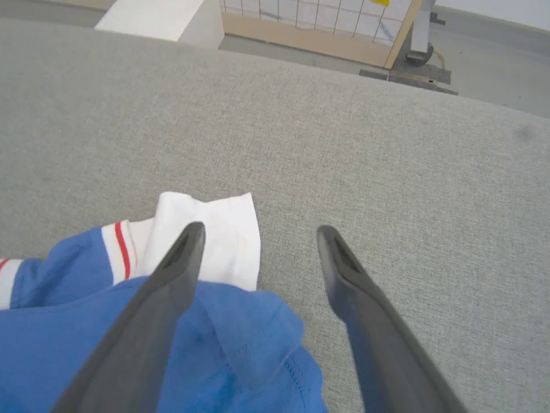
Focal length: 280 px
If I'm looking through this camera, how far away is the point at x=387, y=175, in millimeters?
Its depth is about 238 millimeters.
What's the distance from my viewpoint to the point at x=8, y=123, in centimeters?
24.0 centimeters from the camera.
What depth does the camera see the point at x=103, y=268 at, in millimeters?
188 millimeters.
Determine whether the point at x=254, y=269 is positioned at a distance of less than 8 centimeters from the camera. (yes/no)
no
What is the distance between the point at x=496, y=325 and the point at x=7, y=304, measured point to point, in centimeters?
32.3 centimeters
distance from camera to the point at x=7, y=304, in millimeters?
I'd estimate 164 millimeters.
